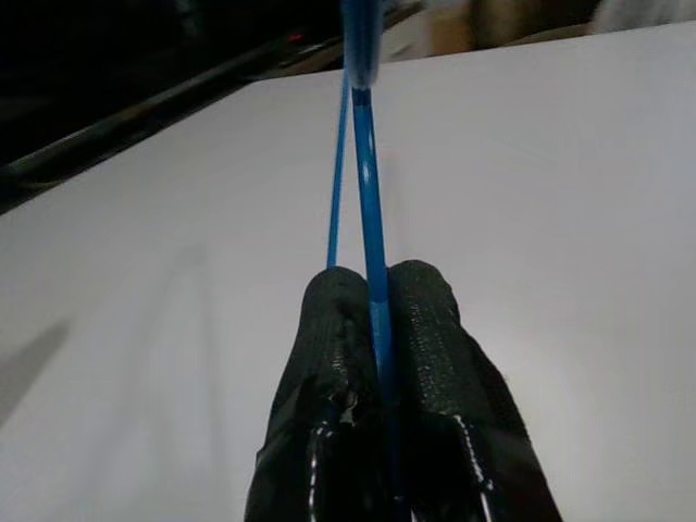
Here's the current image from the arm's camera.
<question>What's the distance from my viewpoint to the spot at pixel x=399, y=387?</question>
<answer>Around 6.9 centimetres.</answer>
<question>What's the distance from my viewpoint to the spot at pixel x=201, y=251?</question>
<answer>Around 33.4 centimetres.</answer>
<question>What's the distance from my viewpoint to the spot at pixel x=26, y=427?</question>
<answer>Around 23.0 centimetres.</answer>
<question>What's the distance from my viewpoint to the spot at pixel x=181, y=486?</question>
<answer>Around 17.7 centimetres.</answer>
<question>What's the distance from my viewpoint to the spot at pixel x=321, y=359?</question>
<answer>Around 6.4 centimetres.</answer>
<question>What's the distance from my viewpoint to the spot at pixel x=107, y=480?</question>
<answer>Around 19.0 centimetres.</answer>
